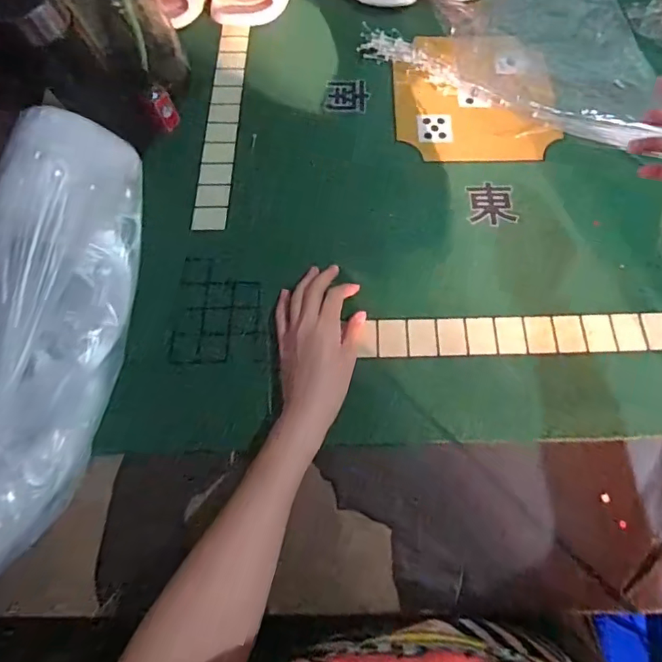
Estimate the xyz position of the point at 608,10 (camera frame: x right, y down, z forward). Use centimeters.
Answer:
(41.4, -47.5, 63.4)

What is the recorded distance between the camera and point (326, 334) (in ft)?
1.621

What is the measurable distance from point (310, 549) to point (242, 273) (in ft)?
0.934

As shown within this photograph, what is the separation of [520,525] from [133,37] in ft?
2.233

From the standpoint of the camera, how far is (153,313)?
0.564m

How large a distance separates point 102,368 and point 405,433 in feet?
0.996

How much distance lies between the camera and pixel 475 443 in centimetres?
50.8

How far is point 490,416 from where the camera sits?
20.23 inches

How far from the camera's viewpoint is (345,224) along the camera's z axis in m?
0.580

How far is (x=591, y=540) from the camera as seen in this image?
18.51 inches

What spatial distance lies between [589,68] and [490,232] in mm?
293

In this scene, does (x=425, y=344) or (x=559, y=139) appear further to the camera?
(x=559, y=139)

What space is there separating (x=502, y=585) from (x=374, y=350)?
232 mm

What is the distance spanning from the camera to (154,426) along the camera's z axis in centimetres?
54.4

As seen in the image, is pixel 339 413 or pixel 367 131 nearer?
pixel 339 413

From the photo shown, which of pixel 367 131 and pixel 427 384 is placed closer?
pixel 427 384

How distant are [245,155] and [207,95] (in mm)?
116

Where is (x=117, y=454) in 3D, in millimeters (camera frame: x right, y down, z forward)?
(-202, 111, 541)

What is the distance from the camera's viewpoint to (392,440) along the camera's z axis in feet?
1.690

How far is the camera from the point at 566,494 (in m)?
0.483

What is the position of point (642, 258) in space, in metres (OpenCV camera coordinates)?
(0.353, -0.083, 0.529)
